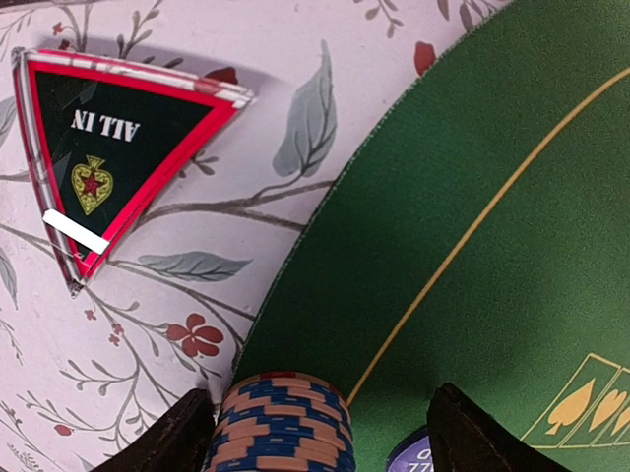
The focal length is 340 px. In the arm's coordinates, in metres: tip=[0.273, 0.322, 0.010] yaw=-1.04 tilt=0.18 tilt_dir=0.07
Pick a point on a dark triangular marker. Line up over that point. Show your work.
Dark triangular marker: at (112, 127)
Spot straight below the gripper: (320, 401)
Error right in the image ≈ -0.046 m
Error up in the image ≈ 0.083 m
Image right, in the arm's axes = (cos(yaw), sin(yaw)) = (cos(-1.04), sin(-1.04)) = (0.506, -0.862)
Image up, in the arm's axes = (-sin(yaw), cos(yaw)) = (0.862, 0.506)
Move = error right × image right + error up × image up = -0.046 × (0.506, -0.862) + 0.083 × (0.862, 0.506) = (0.048, 0.082) m
Goal = tip + move = (0.273, 0.322) + (0.048, 0.082) = (0.321, 0.404) m
Length of the move = √(0.048² + 0.082²) = 0.095 m
Lined up to begin with (within 0.02 m)? 0.095 ≥ 0.02, so no
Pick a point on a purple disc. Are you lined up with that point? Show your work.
Purple disc: at (411, 456)
Spot straight below the gripper: (320, 401)
Error right in the image ≈ 0.034 m
Error up in the image ≈ -0.031 m
Image right, in the arm's axes = (cos(yaw), sin(yaw)) = (cos(-1.04), sin(-1.04)) = (0.506, -0.862)
Image up, in the arm's axes = (-sin(yaw), cos(yaw)) = (0.862, 0.506)
Move = error right × image right + error up × image up = 0.034 × (0.506, -0.862) + (-0.031) × (0.862, 0.506) = (-0.010, -0.045) m
Goal = tip + move = (0.273, 0.322) + (-0.010, -0.045) = (0.263, 0.277) m
Length of the move = √((-0.010)² + (-0.045)²) = 0.046 m
Lined up (within 0.02 m)? 0.046 ≥ 0.02, so no
